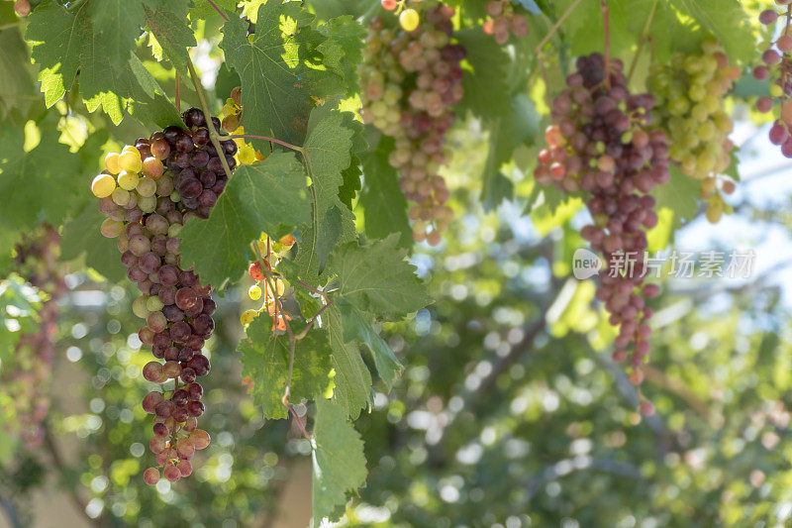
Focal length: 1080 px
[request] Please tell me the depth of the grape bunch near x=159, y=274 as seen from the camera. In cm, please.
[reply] 78.5
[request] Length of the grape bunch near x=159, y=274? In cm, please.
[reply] 25.6
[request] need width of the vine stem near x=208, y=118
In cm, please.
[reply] 0.5
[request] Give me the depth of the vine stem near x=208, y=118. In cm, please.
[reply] 81.1
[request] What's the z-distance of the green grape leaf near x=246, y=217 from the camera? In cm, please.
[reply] 75.7
